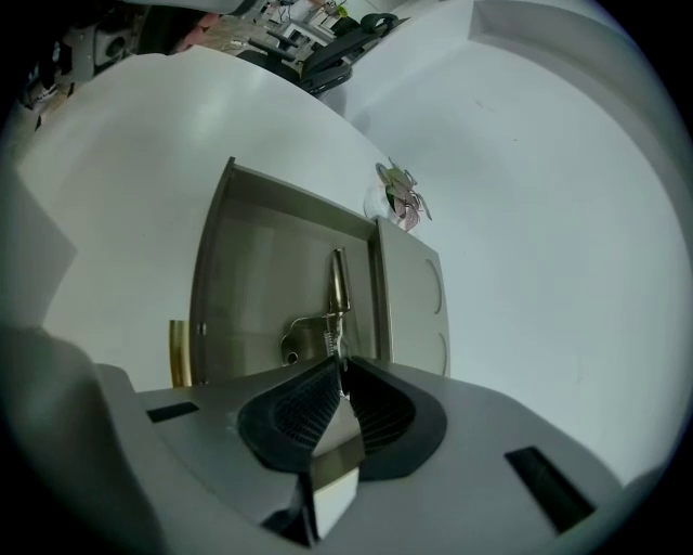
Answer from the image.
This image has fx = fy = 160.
- Which is the more faraway one, the surface at <347, 253> or the surface at <446, 211>?
- the surface at <446, 211>
- From the camera, how far is the surface at <349, 256>?
- about 181 mm
- the camera and the surface at <224, 287> more than 200 mm apart? (Y/N)
- N
- distance camera the surface at <474, 312>
- about 232 mm
- How far is it from the surface at <432, 172> over to the surface at <480, 211>?
- about 165 mm
- Hey, which is nearer the camera, the surface at <432, 172> or the surface at <480, 211>?
- the surface at <480, 211>
